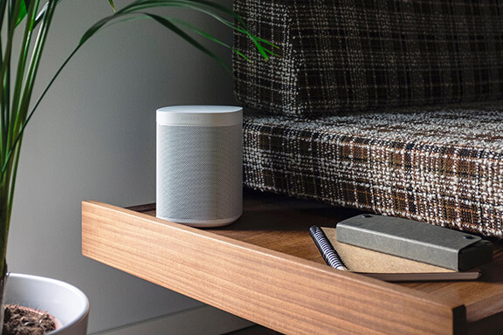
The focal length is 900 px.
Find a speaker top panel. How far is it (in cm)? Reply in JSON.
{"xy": [200, 115], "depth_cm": 123.9}
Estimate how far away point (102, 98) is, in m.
1.451
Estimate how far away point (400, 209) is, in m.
1.230
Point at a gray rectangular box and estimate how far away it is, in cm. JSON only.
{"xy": [416, 242], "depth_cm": 108.6}
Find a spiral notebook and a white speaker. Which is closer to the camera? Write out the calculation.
Spiral notebook: pixel (380, 261), depth ~ 109.8 cm
White speaker: pixel (199, 165), depth ~ 124.7 cm
Depths: 109.8 < 124.7
Closer to the camera: spiral notebook
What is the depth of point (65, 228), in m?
1.421
